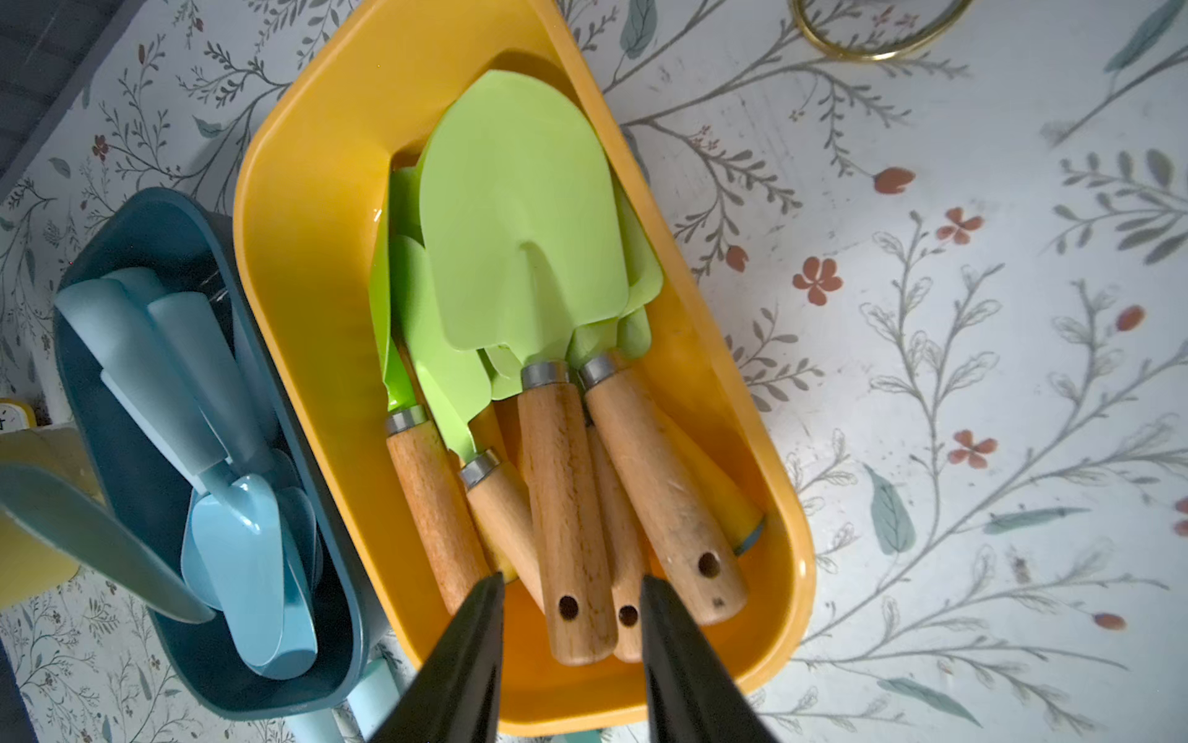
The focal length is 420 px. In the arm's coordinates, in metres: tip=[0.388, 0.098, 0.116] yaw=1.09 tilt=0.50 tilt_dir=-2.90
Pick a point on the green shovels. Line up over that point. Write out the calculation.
Green shovels: pixel (521, 219)
Where the gripper would land: (629, 507)
Gap right in the image ≈ -0.042 m
Gap up in the image ≈ 0.093 m
Image right, in the arm's axes = (cos(yaw), sin(yaw)) = (cos(1.09), sin(1.09)) = (0.462, 0.887)
Image up, in the arm's axes = (-sin(yaw), cos(yaw)) = (-0.887, 0.462)
Move = gap right * image right + gap up * image up = -0.042 * (0.462, 0.887) + 0.093 * (-0.887, 0.462) = (-0.102, 0.006) m
Goal = tip + move = (0.388, 0.098) + (-0.102, 0.006) = (0.286, 0.104) m
Length of the move = sqrt((-0.102)^2 + 0.006^2) = 0.102 m
Lined up to begin with (within 0.02 m)? 0.102 >= 0.02, so no
